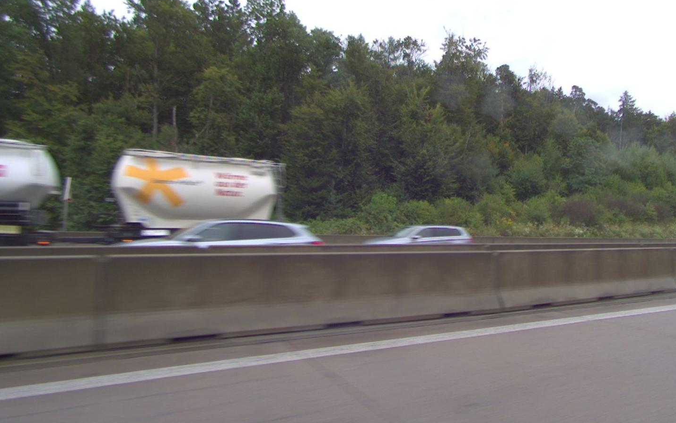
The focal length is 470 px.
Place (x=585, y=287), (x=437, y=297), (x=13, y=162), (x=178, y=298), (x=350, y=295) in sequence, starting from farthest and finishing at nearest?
1. (x=13, y=162)
2. (x=585, y=287)
3. (x=437, y=297)
4. (x=350, y=295)
5. (x=178, y=298)

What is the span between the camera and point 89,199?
15958 mm

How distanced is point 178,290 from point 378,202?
35769mm

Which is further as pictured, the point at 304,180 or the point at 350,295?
the point at 304,180

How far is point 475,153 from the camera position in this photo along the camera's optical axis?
57.0 meters

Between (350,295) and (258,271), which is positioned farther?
(350,295)

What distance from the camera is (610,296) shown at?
9.19 m

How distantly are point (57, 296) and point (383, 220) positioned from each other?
34.9 m

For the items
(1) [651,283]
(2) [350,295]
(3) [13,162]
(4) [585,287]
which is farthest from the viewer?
(3) [13,162]

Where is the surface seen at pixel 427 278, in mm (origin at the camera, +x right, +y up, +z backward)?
(1463, -1034, -7420)

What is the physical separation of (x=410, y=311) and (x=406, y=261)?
75cm

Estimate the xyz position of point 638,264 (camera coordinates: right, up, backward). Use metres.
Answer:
(6.84, -1.14, -10.01)

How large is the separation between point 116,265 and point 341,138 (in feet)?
194

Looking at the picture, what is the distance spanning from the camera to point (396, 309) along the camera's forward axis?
7.01 m

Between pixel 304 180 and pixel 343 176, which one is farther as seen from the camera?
pixel 343 176

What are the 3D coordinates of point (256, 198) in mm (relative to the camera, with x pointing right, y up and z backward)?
(-3031, 452, -17824)

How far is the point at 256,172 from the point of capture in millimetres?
17968

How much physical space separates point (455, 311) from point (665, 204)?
2316 inches

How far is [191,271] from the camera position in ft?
19.8

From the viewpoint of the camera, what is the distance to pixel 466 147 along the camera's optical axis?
58.3 meters

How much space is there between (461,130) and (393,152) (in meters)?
10.7

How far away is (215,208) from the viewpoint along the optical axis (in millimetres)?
17398

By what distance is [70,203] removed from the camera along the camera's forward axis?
15.4 m
